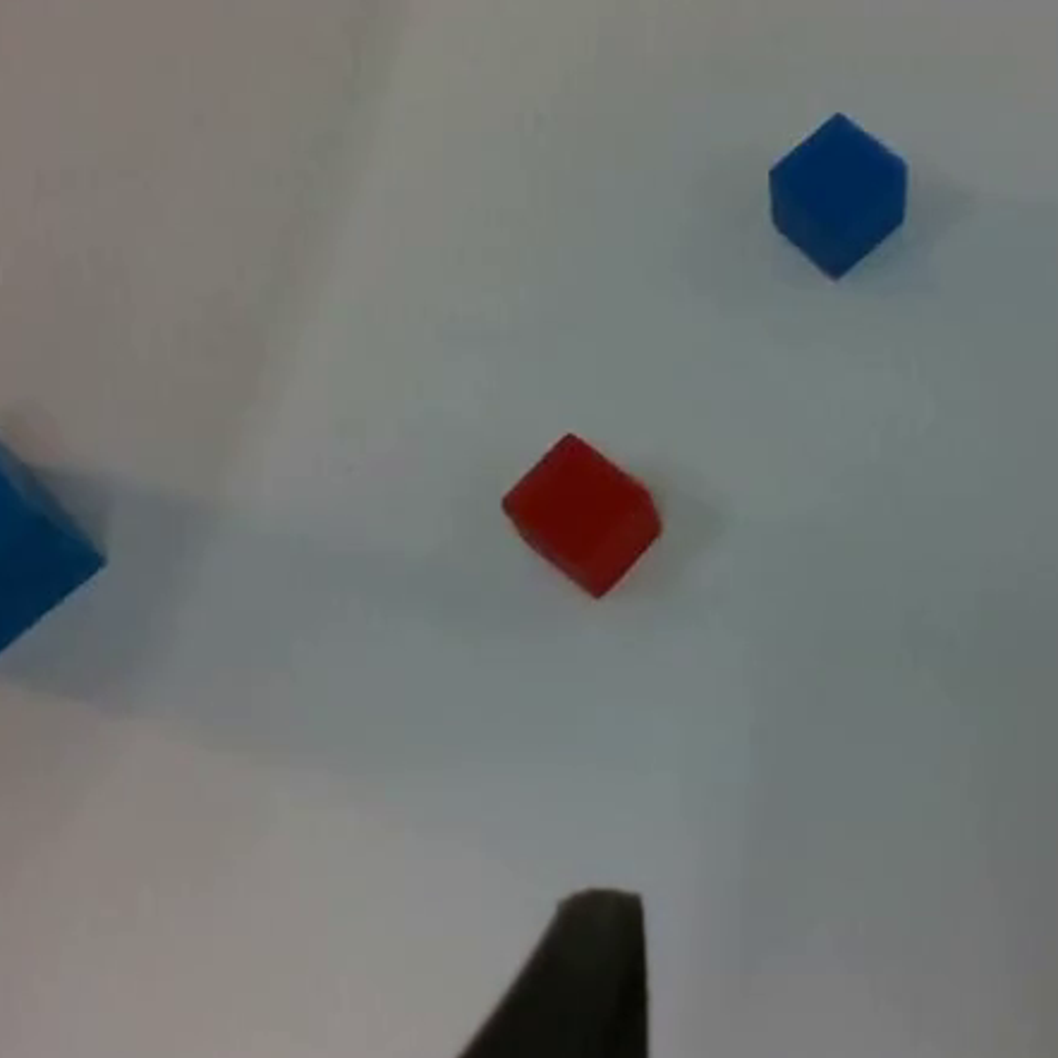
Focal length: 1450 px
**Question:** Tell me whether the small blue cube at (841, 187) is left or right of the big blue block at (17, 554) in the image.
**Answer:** right

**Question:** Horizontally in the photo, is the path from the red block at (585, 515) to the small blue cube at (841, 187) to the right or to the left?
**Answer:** right

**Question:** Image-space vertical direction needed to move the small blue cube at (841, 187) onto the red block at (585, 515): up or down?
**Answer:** down

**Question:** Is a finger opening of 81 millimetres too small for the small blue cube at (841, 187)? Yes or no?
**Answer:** no

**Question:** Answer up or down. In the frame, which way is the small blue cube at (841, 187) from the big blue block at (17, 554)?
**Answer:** up

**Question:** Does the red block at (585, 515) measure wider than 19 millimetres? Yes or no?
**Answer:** yes

